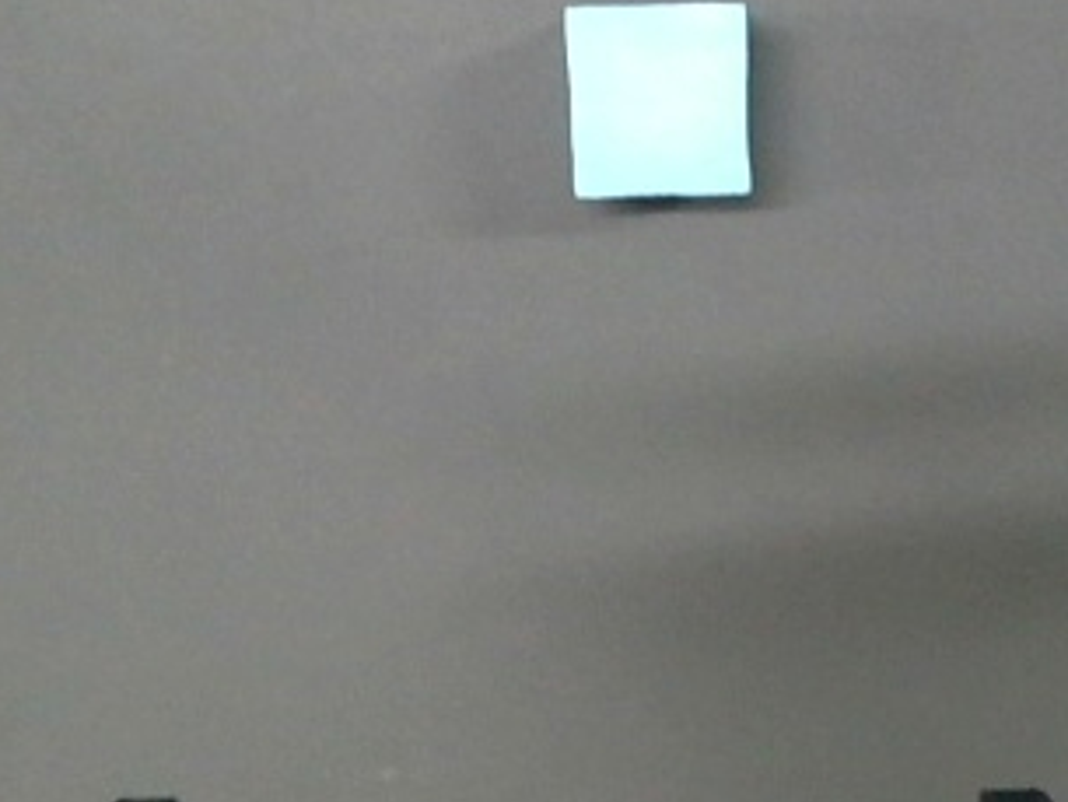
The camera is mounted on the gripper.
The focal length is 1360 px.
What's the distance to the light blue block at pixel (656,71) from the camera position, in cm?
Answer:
Approx. 44 centimetres.
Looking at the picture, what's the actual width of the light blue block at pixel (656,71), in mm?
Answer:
Approx. 57 millimetres.
